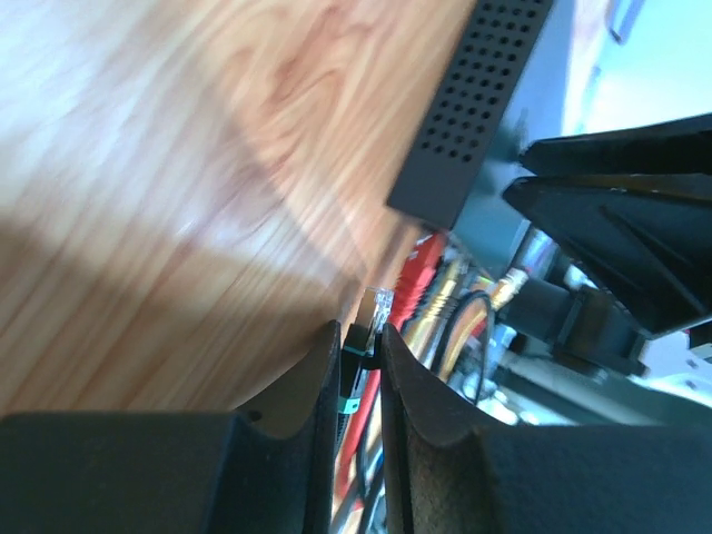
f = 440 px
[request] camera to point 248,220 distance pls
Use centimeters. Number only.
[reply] 9.2
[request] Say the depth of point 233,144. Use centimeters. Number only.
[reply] 8.0
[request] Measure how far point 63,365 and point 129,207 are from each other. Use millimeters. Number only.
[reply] 27
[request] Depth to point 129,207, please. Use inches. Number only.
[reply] 2.6
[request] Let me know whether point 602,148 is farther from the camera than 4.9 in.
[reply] Yes.
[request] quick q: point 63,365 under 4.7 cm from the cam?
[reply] No.
